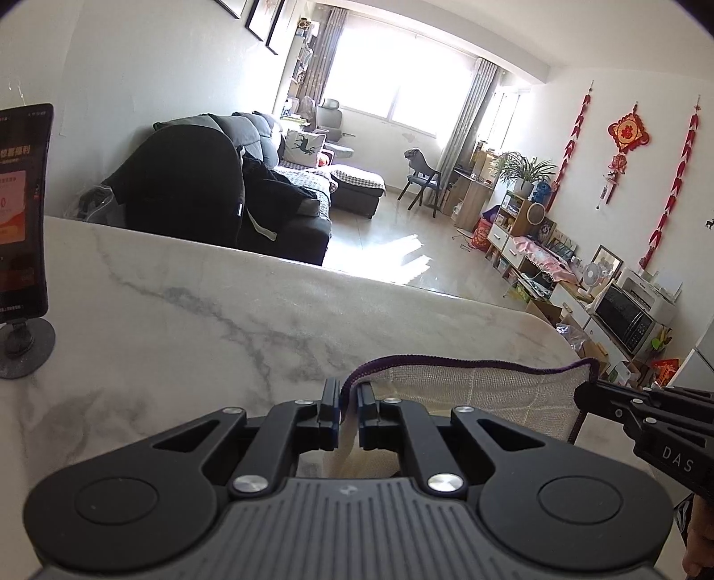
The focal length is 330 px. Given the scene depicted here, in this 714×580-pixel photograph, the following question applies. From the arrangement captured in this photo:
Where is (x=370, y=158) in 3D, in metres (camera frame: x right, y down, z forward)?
(0.328, -2.191, 4.480)

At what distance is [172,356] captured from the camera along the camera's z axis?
0.256 meters

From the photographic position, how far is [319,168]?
2946 mm

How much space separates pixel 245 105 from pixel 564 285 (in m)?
2.890

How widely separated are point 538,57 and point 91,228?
453.2cm

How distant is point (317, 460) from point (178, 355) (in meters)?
0.149

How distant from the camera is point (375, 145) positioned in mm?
4405

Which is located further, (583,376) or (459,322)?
(459,322)

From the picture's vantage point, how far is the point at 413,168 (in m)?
4.017

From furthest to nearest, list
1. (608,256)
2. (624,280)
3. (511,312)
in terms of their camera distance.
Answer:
1. (608,256)
2. (624,280)
3. (511,312)

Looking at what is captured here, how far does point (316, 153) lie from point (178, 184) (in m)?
2.297

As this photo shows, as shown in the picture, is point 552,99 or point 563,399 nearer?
point 563,399

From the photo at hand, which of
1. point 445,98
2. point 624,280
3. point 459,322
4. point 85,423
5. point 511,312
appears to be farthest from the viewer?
point 445,98

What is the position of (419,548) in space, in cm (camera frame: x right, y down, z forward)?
(1.2, 4.0, 4.4)

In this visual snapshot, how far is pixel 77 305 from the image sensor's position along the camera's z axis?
0.259m

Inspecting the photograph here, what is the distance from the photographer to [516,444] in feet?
0.239

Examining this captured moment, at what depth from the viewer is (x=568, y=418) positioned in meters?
0.161

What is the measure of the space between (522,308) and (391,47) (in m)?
3.924

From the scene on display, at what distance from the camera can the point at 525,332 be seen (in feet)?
1.600

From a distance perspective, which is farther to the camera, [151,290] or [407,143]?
[407,143]

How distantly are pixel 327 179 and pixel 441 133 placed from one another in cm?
260.7

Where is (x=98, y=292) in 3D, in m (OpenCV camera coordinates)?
(-0.270, -0.017, 0.285)

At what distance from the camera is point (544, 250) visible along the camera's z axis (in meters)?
2.604
